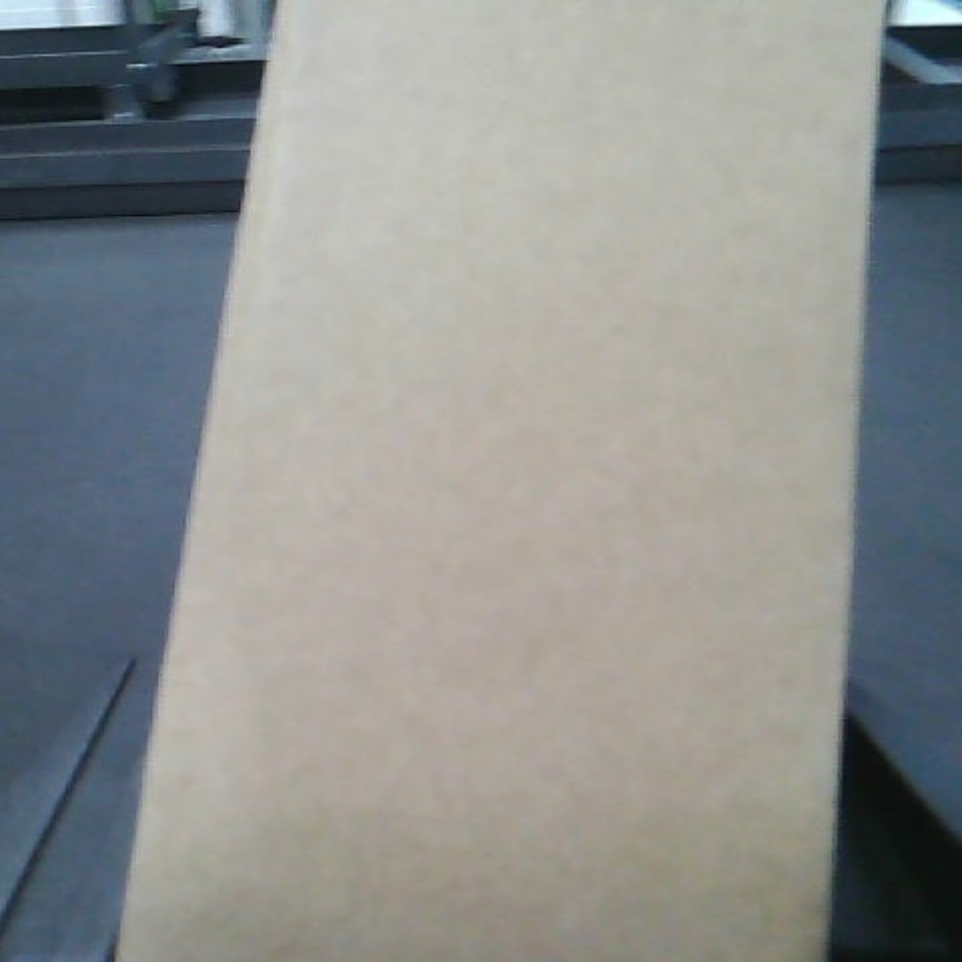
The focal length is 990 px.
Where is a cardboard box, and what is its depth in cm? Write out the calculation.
Pixel: (550, 401)
Edges: (200, 463), (852, 501)
Span in the image = sqrt((852 - 200)**2 + (501 - 463)**2) = 653 px
Physical span ~ 5.4 cm
Depth = focal length * physical span / span in the image = 990 * 5.4 / 653 = 8.2 cm
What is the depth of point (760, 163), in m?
0.086
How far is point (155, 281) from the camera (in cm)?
109.3
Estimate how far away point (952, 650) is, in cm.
54.7
